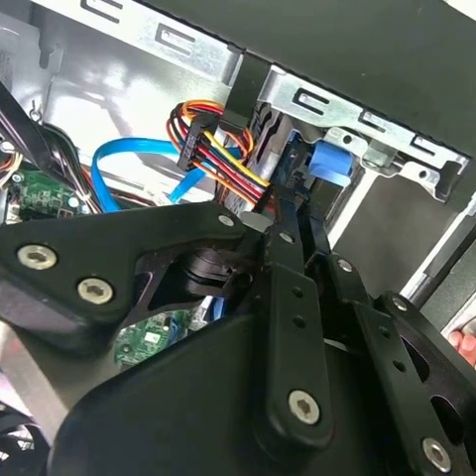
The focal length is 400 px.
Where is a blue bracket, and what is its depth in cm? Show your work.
Position in the image: (332, 164)
Edges: (312, 156), (351, 170)
Size in pixels = sqrt((351 - 312)^2 + (170 - 156)^2) = 41 px
Physical size: about 1.7 cm
Distance from the camera = focal length * physical size / size in pixels = 400 * 1.7 / 41 = 16.6 cm
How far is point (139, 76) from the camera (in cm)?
28.2
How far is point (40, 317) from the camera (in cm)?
6.4
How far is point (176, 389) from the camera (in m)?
0.06
